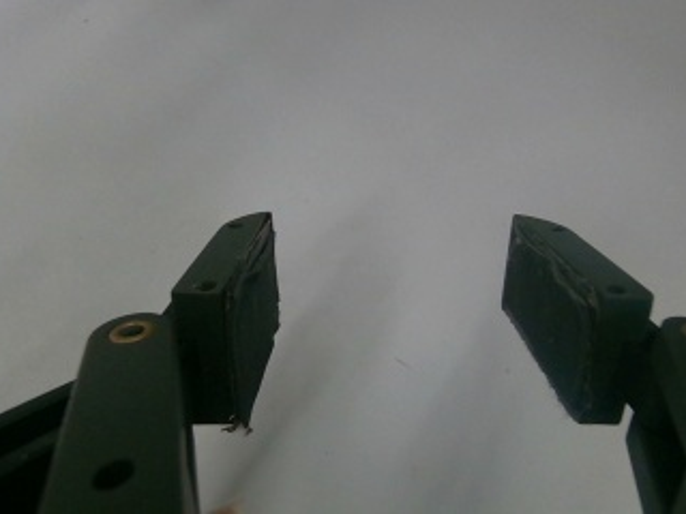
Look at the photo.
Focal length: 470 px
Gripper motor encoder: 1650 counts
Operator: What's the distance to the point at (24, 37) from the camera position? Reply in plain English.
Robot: Its depth is about 0.173 m.
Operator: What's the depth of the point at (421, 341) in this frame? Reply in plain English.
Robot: The depth is 0.152 m.
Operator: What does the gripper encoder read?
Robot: The gripper motor encoder reads 1650 counts.
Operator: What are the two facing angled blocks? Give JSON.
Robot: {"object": "gripper fingers"}
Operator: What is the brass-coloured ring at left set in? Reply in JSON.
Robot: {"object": "brass-coloured ring", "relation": "in", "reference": "dark arm on the left"}
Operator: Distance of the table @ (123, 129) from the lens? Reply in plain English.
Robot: Estimated at 0.165 m.
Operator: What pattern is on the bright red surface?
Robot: It's plain pale grey, not red.
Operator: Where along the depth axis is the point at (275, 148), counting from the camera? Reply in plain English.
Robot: Close to 0.169 m.
